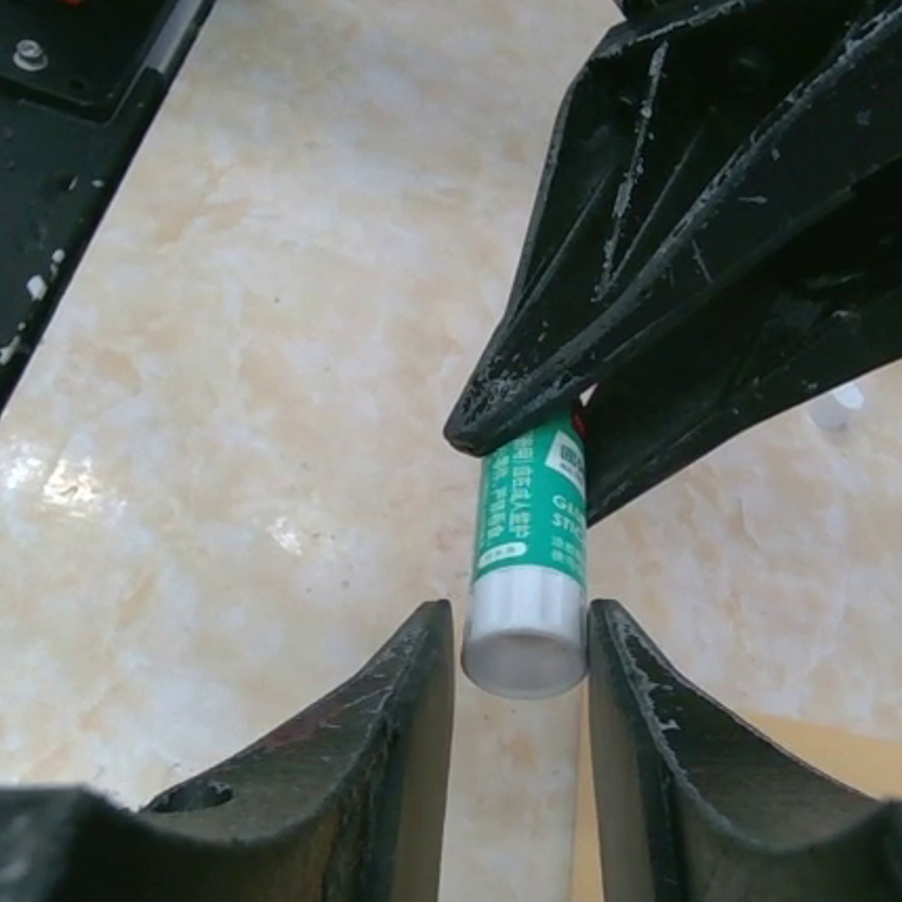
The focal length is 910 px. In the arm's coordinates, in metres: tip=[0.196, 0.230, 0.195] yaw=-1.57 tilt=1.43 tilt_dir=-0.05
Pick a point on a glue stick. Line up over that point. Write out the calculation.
Glue stick: at (528, 568)
Going straight down, the gripper lands at: (520, 625)
Gap right in the picture ≈ -0.004 m
Gap up in the picture ≈ 0.003 m
Picture right, in the arm's axes = (cos(yaw), sin(yaw)) = (cos(-1.57), sin(-1.57)) = (0.001, -1.000)
Picture up, in the arm's axes = (-sin(yaw), cos(yaw)) = (1.000, 0.001)
Move = gap right * picture right + gap up * picture up = -0.004 * (0.001, -1.000) + 0.003 * (1.000, 0.001) = (0.003, 0.004) m
Goal = tip + move = (0.196, 0.230) + (0.003, 0.004) = (0.199, 0.234) m
Length of the move = sqrt(0.003^2 + 0.004^2) = 0.005 m
Already lined up (within 0.02 m)? 0.005 < 0.02, so yes
